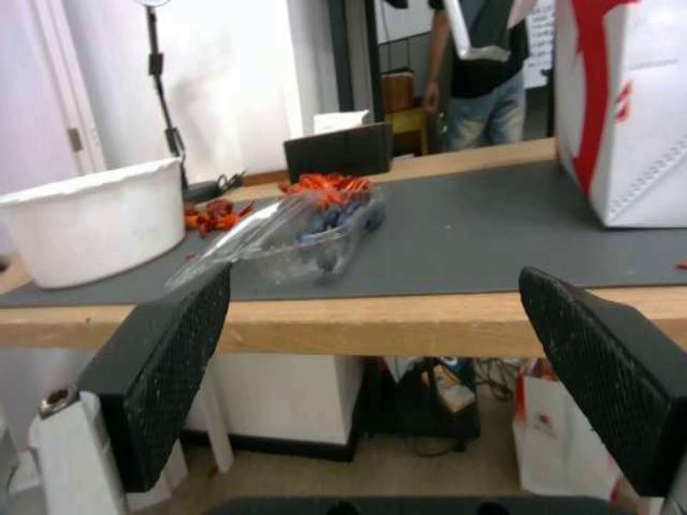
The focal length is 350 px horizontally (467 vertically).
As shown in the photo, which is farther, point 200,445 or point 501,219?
point 200,445

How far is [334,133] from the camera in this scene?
73.6cm

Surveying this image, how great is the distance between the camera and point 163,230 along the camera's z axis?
472 millimetres

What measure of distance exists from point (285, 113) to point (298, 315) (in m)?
0.709

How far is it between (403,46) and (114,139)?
191.8 cm

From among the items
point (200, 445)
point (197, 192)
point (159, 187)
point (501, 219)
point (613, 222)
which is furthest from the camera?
point (200, 445)

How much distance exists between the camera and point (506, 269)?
0.894ft

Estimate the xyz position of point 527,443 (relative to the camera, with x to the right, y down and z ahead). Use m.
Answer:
(0.511, 0.382, 0.954)

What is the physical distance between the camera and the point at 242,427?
4.166 feet

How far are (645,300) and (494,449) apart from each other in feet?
3.426

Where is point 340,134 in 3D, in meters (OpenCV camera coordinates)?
(-0.005, -0.199, 0.735)

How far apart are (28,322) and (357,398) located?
1.035 m

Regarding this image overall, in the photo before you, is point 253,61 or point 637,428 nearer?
point 637,428

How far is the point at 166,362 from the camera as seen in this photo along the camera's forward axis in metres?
0.078

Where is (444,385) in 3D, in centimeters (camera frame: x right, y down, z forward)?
(35.6, 33.4, 122.3)

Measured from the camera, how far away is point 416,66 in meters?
2.401

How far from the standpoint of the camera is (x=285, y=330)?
0.880 ft

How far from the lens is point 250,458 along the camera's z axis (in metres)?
1.251

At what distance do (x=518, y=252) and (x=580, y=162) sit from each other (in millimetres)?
129

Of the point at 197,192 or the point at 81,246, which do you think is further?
the point at 197,192

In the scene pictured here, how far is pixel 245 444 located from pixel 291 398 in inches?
10.52

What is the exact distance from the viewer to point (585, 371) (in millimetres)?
88

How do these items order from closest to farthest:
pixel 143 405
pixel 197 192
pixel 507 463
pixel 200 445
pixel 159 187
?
pixel 143 405
pixel 159 187
pixel 197 192
pixel 507 463
pixel 200 445
